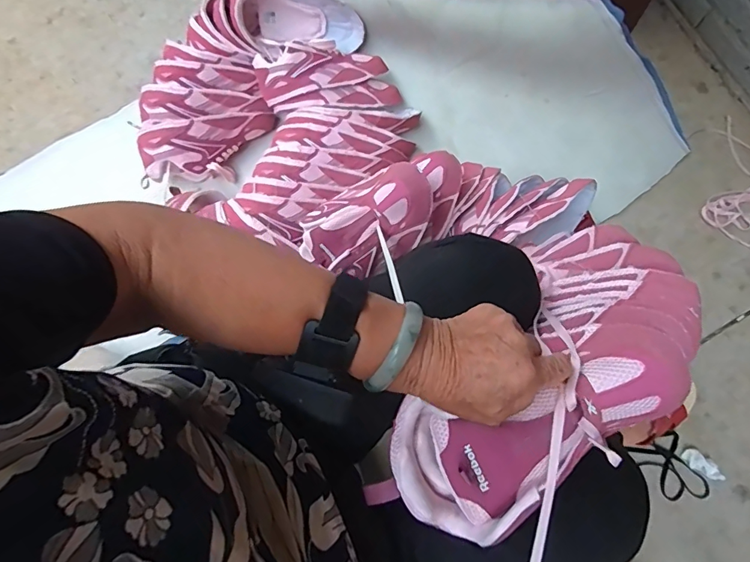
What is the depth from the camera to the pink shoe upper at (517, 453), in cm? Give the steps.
Edges: (416, 518), (696, 332)
Real size parallel to the image plane ≈ 26.3 cm
Apparent size = √((696 − 416)² + (518 − 332)²) = 336 px
Focal length ≈ 440 px
Depth = focal length × real size / apparent size = 440 × 26.3 / 336 = 34.4 cm
